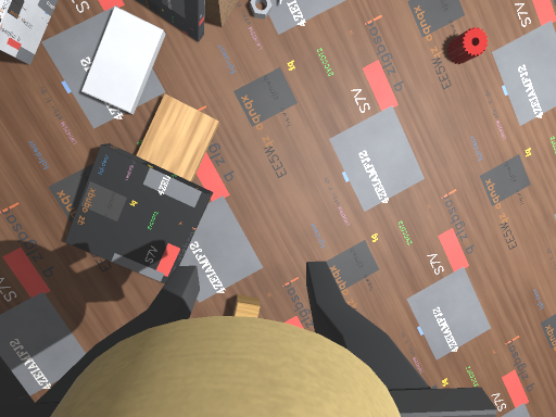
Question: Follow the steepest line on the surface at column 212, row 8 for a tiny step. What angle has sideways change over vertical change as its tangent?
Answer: About 0 degrees.

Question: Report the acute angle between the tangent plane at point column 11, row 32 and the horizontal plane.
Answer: About 90 degrees.

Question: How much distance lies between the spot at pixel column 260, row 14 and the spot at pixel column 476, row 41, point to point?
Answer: About 19.2 centimeters.

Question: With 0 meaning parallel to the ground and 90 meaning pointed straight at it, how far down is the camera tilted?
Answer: About 81 degrees.

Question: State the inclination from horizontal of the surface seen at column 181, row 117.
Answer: About 0 degrees.

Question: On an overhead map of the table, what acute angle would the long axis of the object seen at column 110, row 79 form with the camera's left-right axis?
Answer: About 66 degrees.

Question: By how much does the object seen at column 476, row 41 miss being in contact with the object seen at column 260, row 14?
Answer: About 16.7 centimeters.

